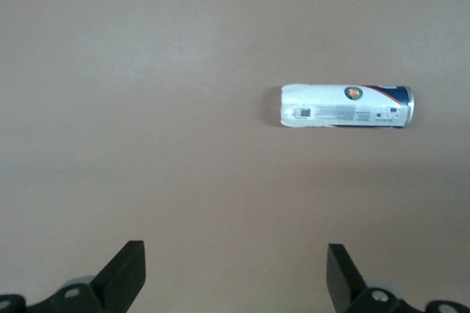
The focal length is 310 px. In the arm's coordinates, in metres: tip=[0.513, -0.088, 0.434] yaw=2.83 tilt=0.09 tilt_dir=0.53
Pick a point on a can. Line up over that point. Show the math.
Can: at (309, 104)
Spot straight below the gripper: (265, 140)
Gap right in the image ≈ 0.077 m
Gap up in the image ≈ 0.069 m
Image right, in the arm's axes = (cos(yaw), sin(yaw)) = (cos(2.83), sin(2.83)) = (-0.952, 0.307)
Image up, in the arm's axes = (-sin(yaw), cos(yaw)) = (-0.307, -0.952)
Move = gap right * image right + gap up * image up = 0.077 * (-0.952, 0.307) + 0.069 * (-0.307, -0.952) = (-0.094, -0.042) m
Target = tip + move = (0.513, -0.088) + (-0.094, -0.042) = (0.419, -0.130) m
Distance to move = sqrt((-0.094)^2 + (-0.042)^2) = 0.103 m
Lined up already (within 0.02 m)? 0.103 >= 0.02, so no
